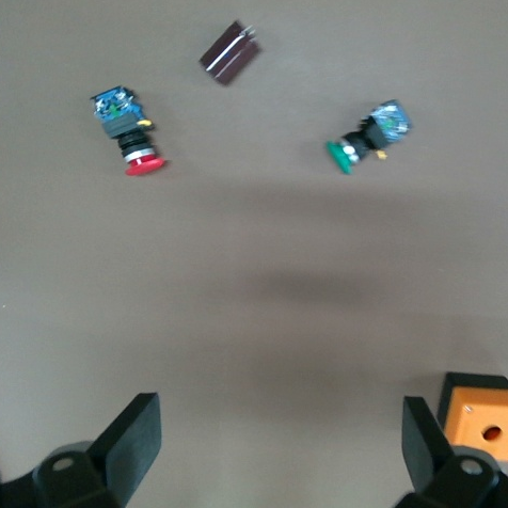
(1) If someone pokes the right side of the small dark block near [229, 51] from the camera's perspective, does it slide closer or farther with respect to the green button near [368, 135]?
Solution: farther
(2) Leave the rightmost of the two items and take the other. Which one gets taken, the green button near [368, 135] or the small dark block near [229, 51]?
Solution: the small dark block
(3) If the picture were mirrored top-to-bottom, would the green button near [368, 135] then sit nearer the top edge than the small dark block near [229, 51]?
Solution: yes
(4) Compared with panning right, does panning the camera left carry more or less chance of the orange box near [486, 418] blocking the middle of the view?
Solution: less
